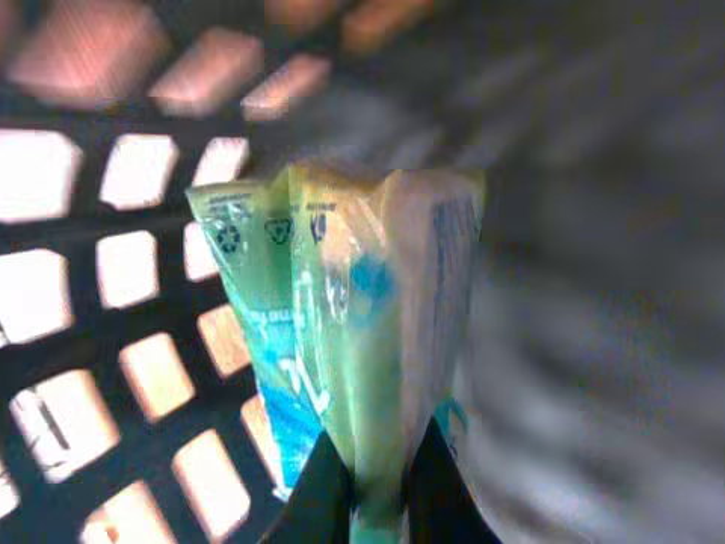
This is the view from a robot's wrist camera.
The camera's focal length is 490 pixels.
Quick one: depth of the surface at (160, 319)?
approximately 13cm
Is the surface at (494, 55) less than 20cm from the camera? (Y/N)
Y
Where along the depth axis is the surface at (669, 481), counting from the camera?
approximately 12cm
